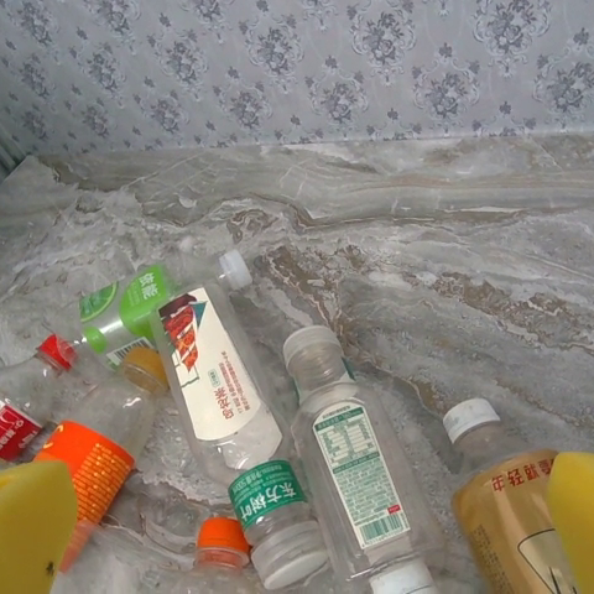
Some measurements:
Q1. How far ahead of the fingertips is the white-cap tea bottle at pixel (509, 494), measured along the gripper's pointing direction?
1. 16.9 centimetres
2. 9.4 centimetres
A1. 2. 9.4 centimetres

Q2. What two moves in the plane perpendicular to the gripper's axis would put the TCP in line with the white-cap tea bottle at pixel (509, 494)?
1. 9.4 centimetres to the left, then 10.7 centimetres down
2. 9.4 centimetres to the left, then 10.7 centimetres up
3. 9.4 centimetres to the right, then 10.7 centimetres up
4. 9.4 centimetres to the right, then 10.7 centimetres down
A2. 4. 9.4 centimetres to the right, then 10.7 centimetres down

